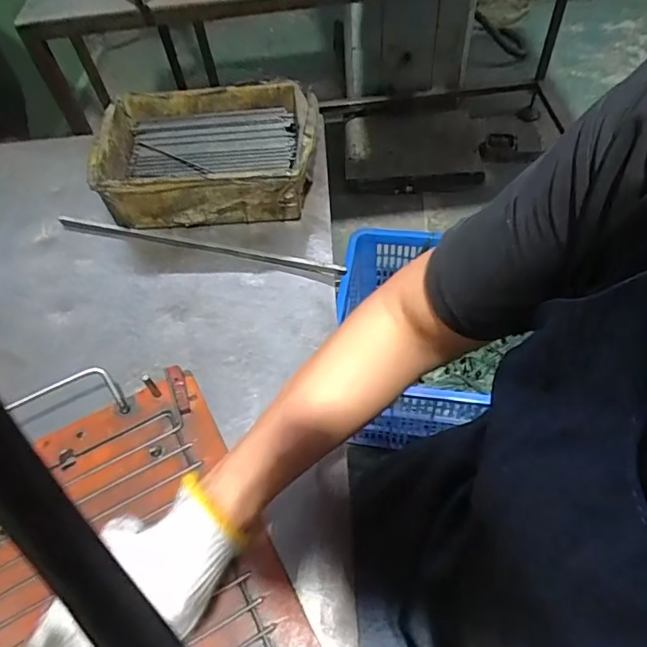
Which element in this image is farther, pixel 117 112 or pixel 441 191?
pixel 441 191

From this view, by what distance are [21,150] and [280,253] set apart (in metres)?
0.42

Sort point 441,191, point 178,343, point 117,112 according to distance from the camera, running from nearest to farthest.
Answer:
point 178,343 → point 117,112 → point 441,191

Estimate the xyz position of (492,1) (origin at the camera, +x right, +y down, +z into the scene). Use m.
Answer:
(0.631, -1.204, 1.895)

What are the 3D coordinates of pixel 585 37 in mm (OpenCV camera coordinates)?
(916, -1000, 1772)

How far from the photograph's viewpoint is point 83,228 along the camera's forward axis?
24.42 inches

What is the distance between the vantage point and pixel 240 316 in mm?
534

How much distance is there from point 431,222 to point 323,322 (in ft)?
3.72

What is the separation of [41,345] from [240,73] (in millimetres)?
2156

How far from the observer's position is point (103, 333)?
534 millimetres

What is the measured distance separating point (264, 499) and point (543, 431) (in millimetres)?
173

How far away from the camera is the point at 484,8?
1.94 m

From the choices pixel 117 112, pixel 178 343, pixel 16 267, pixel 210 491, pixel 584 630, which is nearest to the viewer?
pixel 584 630

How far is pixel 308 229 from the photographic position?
1.987 ft

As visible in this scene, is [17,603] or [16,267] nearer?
[17,603]

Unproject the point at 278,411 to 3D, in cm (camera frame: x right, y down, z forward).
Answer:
(-3.1, 6.1, 34.9)

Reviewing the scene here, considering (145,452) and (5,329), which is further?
(5,329)

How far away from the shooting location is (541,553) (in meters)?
0.25

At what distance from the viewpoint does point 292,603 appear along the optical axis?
0.38 meters

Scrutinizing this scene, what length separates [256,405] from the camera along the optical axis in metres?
0.48

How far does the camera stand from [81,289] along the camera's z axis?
571mm

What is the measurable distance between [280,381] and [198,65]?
2.02 meters

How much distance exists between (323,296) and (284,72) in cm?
216.8
